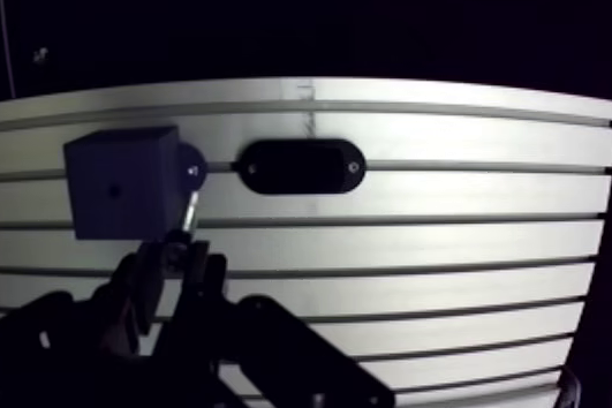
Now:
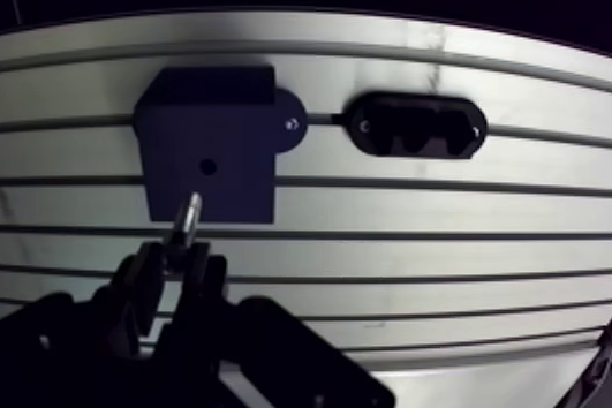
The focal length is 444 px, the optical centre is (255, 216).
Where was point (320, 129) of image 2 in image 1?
[219, 176]
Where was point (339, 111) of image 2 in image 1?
[233, 159]
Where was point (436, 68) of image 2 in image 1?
[311, 116]
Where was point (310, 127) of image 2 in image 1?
[209, 174]
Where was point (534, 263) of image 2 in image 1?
[454, 297]
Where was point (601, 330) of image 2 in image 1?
[558, 370]
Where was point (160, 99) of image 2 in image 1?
[83, 141]
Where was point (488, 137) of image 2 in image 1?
[368, 172]
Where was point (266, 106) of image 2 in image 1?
[155, 141]
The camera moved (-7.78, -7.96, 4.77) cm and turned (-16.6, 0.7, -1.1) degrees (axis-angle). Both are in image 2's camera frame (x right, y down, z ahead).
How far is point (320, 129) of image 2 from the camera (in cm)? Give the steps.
Match in image 1: (219, 176)
Lens distortion: small
Without the rotation = (219, 176) rotated by (16.6, -0.7, 1.1) degrees = (213, 38)
Shift in x = 213 - 320 = -107 px
Pixels from centre = 213 - 255 = -42 px
Depth = (focal length · move right - pixels from centre · move ahead) / shift = (444 · (-7.78) - (-42) · 4.77) / (-107) = (-3454.32 - (-200.34)) / (-107) = -3253.98 / (-107) = 30.4 cm
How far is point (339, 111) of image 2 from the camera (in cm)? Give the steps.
Match in image 1: (233, 159)
Lens distortion: small
Without the rotation = (233, 159) rotated by (16.6, -0.7, 1.1) degrees = (228, 18)
Shift in x = 228 - 339 = -111 px
Pixels from centre = 228 - 255 = -27 px
Depth = (focal length · move right - pixels from centre · move ahead) / shift = (444 · (-7.78) - (-27) · 4.77) / (-111) = (-3454.32 - (-128.79)) / (-111) = -3325.53 / (-111) = 30.0 cm
